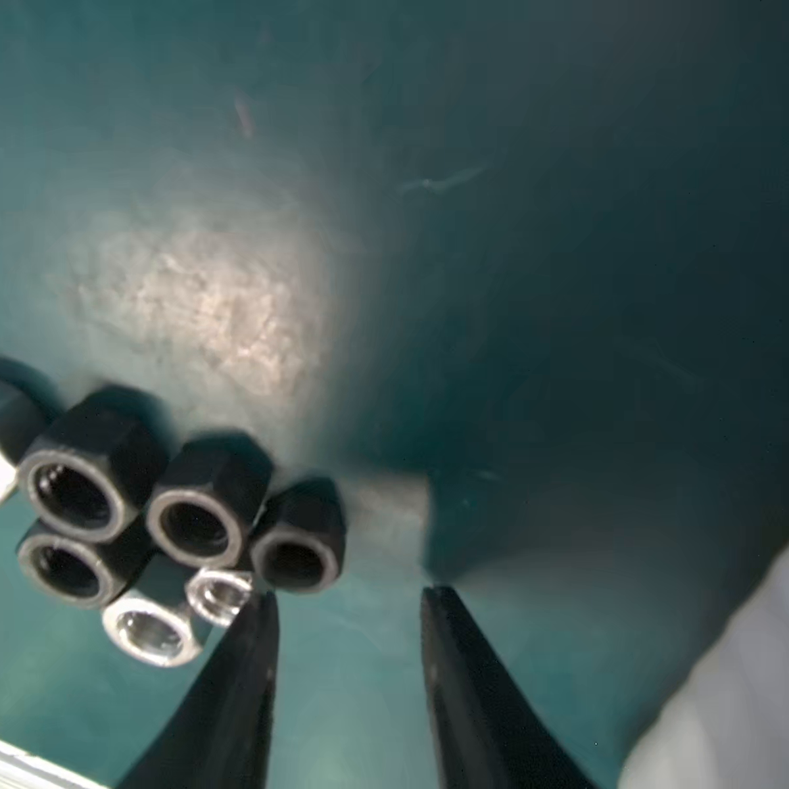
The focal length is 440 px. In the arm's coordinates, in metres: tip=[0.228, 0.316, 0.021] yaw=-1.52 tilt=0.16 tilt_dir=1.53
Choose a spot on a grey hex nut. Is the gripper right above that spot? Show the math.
Grey hex nut: at (210, 488)
Going straight down, the gripper lands at: (347, 587)
Gap right in the image ≈ -0.025 m
Gap up in the image ≈ 0.032 m
Image right, in the arm's axes = (cos(yaw), sin(yaw)) = (cos(-1.52), sin(-1.52)) = (0.051, -0.999)
Image up, in the arm's axes = (-sin(yaw), cos(yaw)) = (0.999, 0.051)
Move = gap right × image right + gap up × image up = -0.025 × (0.051, -0.999) + 0.032 × (0.999, 0.051) = (0.031, 0.027) m
Target = tip + move = (0.228, 0.316) + (0.031, 0.027) = (0.259, 0.343) m
Distance to move = √(0.031² + 0.027²) = 0.041 m
Lined up (within 0.02 m)? 0.041 ≥ 0.02, so no
